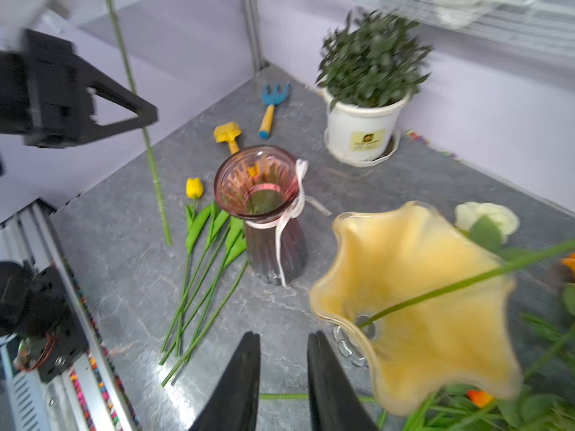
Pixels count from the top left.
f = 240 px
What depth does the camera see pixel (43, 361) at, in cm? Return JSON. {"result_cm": 38.1}
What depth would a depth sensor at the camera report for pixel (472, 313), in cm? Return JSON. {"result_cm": 19.0}
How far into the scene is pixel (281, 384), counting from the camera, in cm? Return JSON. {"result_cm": 35.3}
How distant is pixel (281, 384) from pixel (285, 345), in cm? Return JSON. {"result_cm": 4.6}
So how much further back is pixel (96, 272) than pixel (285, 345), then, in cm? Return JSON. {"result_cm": 8.8}
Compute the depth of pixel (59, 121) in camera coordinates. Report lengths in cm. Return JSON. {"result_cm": 16.8}
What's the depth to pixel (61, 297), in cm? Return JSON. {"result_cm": 43.2}
